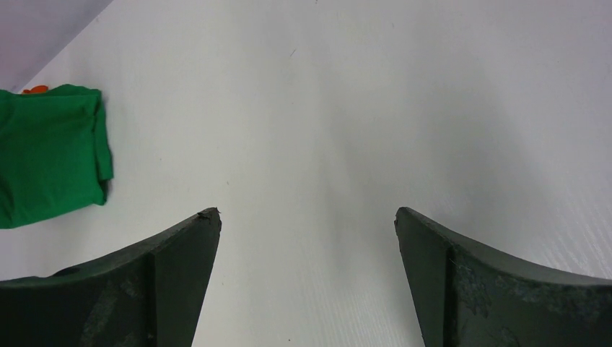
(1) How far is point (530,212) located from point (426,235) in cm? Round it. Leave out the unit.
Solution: 18
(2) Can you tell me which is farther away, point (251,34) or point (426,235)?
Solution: point (251,34)
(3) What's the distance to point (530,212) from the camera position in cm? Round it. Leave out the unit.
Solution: 23
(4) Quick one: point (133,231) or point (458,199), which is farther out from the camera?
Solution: point (133,231)
